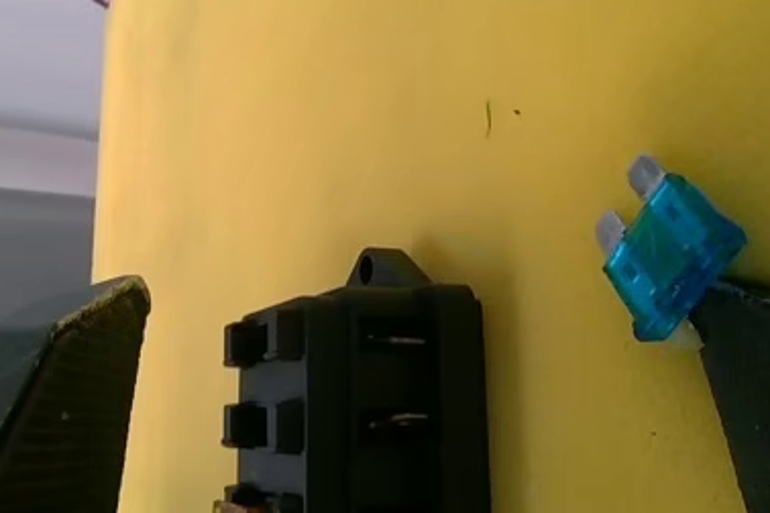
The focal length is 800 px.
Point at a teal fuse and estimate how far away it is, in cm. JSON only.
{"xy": [673, 259], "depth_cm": 9.5}
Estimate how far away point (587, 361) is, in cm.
11.7
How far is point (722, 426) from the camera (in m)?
0.095
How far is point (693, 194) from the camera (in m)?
0.096
